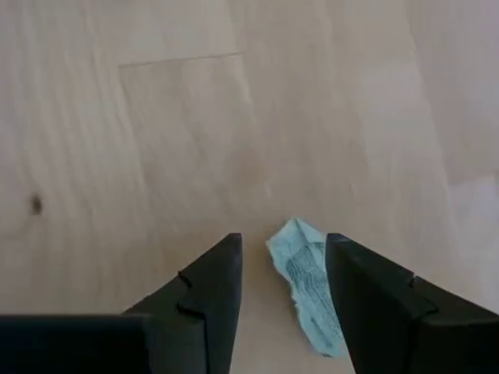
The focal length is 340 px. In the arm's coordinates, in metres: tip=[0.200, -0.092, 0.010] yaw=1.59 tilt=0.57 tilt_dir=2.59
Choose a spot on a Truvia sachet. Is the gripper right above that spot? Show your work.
Truvia sachet: at (303, 283)
Spot straight below the gripper: (258, 243)
Gap right in the image ~ 0.018 m
Gap up in the image ~ -0.015 m
Image right, in the arm's axes = (cos(yaw), sin(yaw)) = (cos(1.59), sin(1.59)) = (-0.019, 1.000)
Image up, in the arm's axes = (-sin(yaw), cos(yaw)) = (-1.000, -0.019)
Move = gap right * image right + gap up * image up = 0.018 * (-0.019, 1.000) + (-0.015) * (-1.000, -0.019) = (0.015, 0.018) m
New position = tip + move = (0.200, -0.092) + (0.015, 0.018) = (0.215, -0.074) m
Length of the move = sqrt(0.015**2 + 0.018**2) = 0.023 m
Lined up (within 0.02 m)? 0.023 >= 0.02, so no
